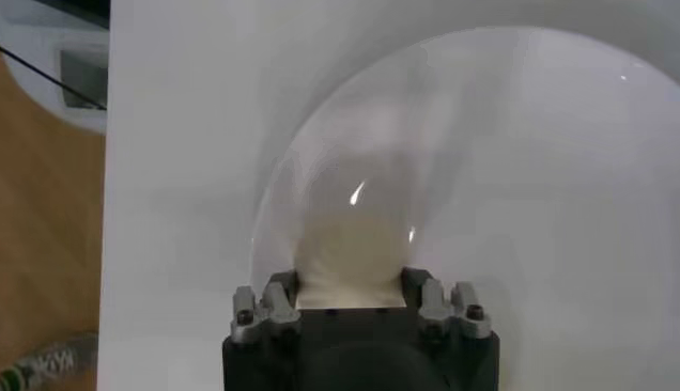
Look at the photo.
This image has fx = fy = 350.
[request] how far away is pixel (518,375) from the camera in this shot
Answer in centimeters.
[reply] 24.7 cm
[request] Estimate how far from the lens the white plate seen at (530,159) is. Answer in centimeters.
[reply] 23.5 cm
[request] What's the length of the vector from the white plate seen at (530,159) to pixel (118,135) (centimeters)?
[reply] 29.1 cm
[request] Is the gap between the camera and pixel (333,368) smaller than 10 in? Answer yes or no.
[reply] yes
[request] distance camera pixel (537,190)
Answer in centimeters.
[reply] 23.8 cm
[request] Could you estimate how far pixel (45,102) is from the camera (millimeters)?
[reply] 804 mm
